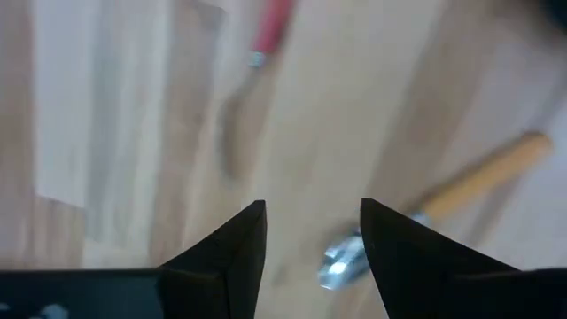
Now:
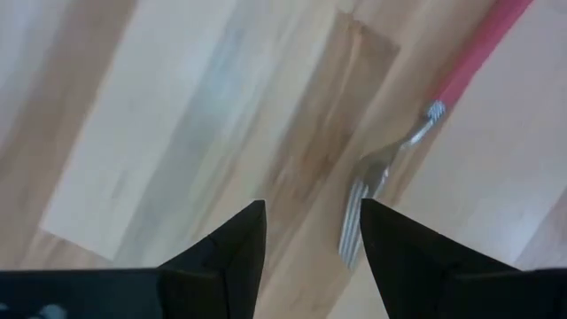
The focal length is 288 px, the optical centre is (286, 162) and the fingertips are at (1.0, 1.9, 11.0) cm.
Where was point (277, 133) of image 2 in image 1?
[158, 101]
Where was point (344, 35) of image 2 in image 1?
[182, 12]
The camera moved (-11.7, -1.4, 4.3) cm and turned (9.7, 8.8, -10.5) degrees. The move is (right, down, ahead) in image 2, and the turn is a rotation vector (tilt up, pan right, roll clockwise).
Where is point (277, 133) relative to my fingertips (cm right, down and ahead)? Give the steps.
Same point in image 1: (158, 101)
Lens distortion: small
Without the rotation = (158, 101) rotated by (-9.7, -8.8, 10.5) degrees = (116, 120)
Parallax in x = 116 − 277 = -161 px
Pixels from centre = 116 − 286 = -170 px
Depth = (focal length × move right − pixels from centre × move ahead) ÷ parallax = (288 × (-11.7) − (-170) × 4.3) ÷ (-161) = (-3369.6 − (-731)) ÷ (-161) = -2638.6 ÷ (-161) = 16.4 cm
Right of the camera = (x − centre x) × depth ÷ focal length = (277 − 286) × 16.4 ÷ 288 = -0.5 cm
Down from the camera = (y − centre y) × depth ÷ focal length = (133 − 162) × 16.4 ÷ 288 = -1.7 cm
Offset = (right, down, depth) − fingertips = (-0.5, -1.7, 16.4) − (1.0, 1.9, 11.0) = (-1.5, -3.6, 5.4) cm
Between the fingers? no
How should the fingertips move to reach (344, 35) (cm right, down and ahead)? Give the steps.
Same point in image 1: (182, 12)
Lens distortion: small
Without the rotation = (182, 12) rotated by (-9.7, -8.8, 10.5) degrees = (164, 43)
Parallax in x = 164 − 344 = -180 px
Pixels from centre = 164 − 286 = -122 px
Depth = (focal length × move right − pixels from centre × move ahead) ÷ parallax = (288 × (-11.7) − (-122) × 4.3) ÷ (-180) = (-3369.6 − (-524.6)) ÷ (-180) = -2845 ÷ (-180) = 15.8 cm
Right of the camera = (x − centre x) × depth ÷ focal length = (344 − 286) × 15.8 ÷ 288 = 3.2 cm
Down from the camera = (y − centre y) × depth ÷ focal length = (35 − 162) × 15.8 ÷ 288 = -7.0 cm
Offset = (right, down, depth) − fingertips = (3.2, -7.0, 15.8) − (1.0, 1.9, 11.0) = (2.2, -8.9, 4.8) cm
Between the fingers? no
